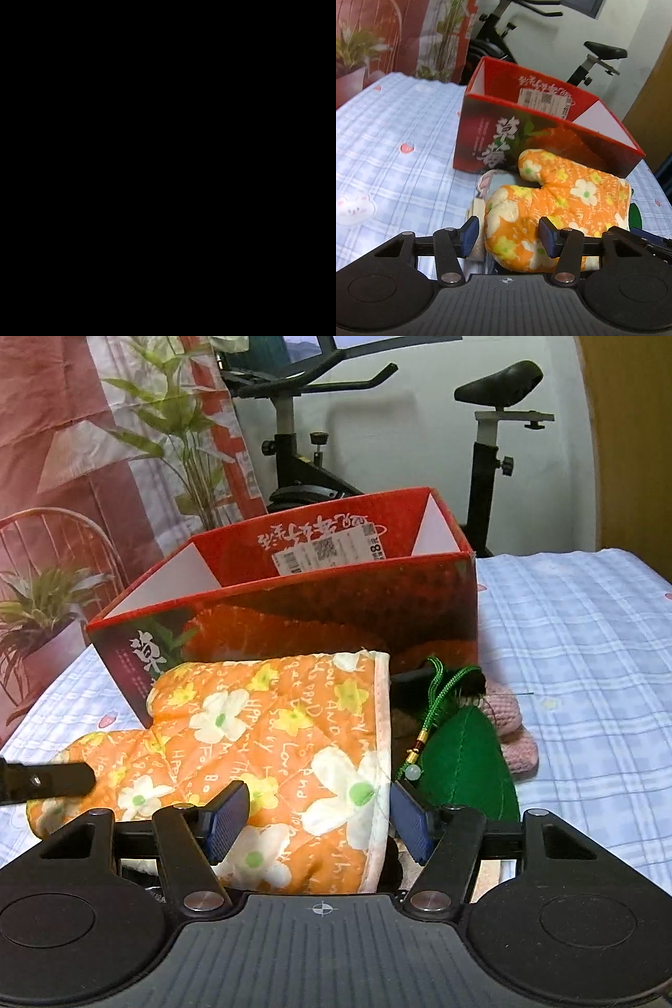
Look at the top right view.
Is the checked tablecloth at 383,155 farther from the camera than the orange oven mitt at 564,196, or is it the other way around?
the checked tablecloth
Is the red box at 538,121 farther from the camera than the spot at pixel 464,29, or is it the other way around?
the spot at pixel 464,29
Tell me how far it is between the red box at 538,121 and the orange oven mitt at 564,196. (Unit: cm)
9.7 cm
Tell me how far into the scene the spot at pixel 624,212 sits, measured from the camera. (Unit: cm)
22.4 cm
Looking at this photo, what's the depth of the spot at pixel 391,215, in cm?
20.7 cm
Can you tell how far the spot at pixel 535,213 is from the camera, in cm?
15.7 cm
